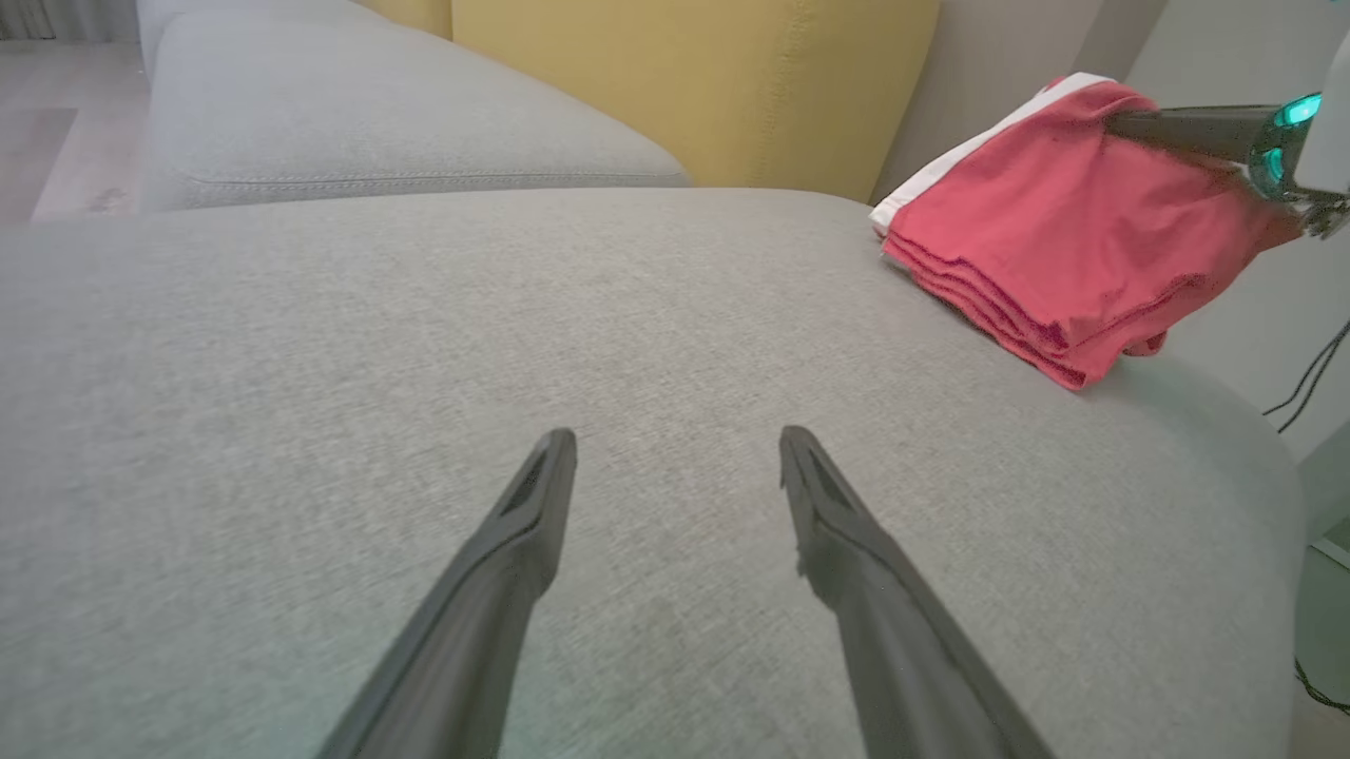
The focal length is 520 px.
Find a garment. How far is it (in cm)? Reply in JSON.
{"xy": [1056, 242], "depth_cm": 28.8}
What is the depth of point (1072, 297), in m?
0.277
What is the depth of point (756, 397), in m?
0.192
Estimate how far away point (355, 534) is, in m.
0.117
